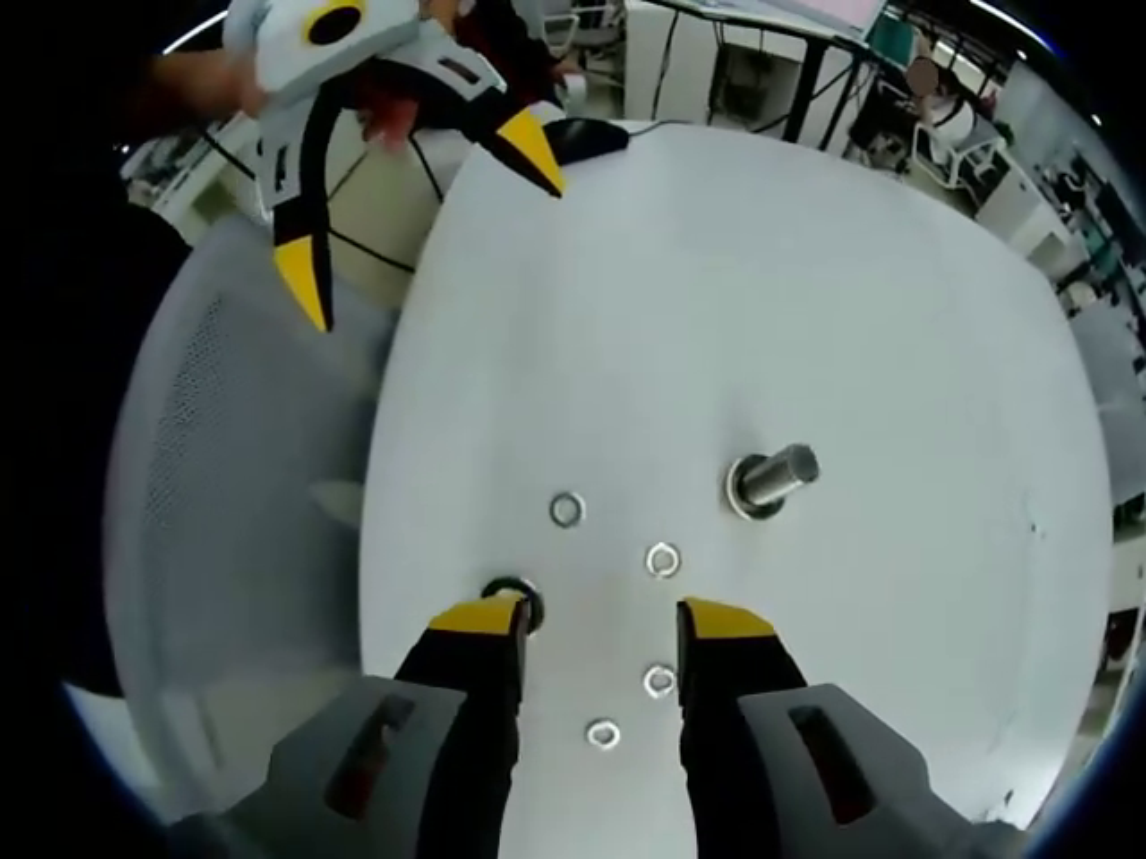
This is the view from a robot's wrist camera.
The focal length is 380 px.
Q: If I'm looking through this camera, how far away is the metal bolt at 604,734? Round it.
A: 6in
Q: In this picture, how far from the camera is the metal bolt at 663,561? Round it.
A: 7in
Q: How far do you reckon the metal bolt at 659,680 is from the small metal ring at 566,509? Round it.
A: 4in
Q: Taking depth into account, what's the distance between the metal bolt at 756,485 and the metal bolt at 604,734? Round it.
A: 6in
